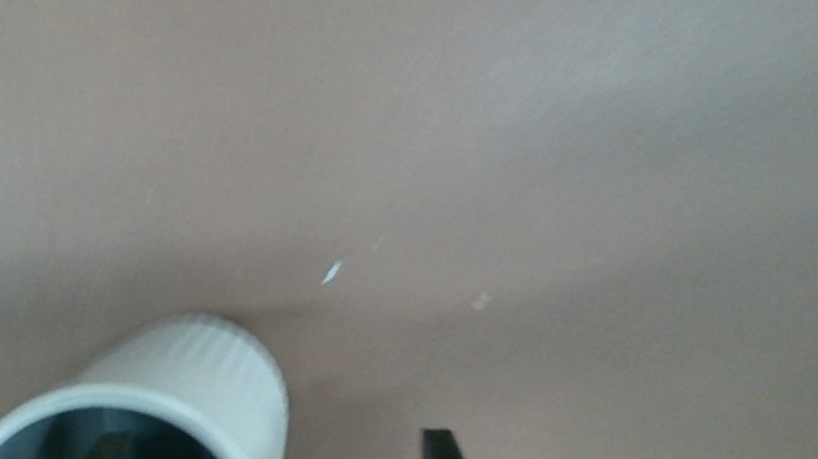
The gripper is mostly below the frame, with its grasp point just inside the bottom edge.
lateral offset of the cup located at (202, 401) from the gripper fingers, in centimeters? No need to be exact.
left: 2 centimeters
